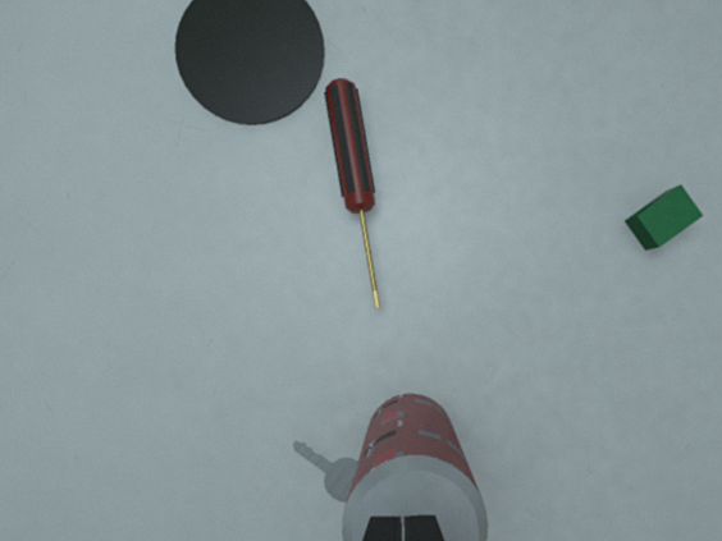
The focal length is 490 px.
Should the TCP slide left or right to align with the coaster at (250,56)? left
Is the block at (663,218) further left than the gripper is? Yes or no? No
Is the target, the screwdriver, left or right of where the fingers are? left
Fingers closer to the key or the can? can
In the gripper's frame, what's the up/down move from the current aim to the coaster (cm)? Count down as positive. -22.0
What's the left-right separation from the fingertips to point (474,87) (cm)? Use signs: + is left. -4.6
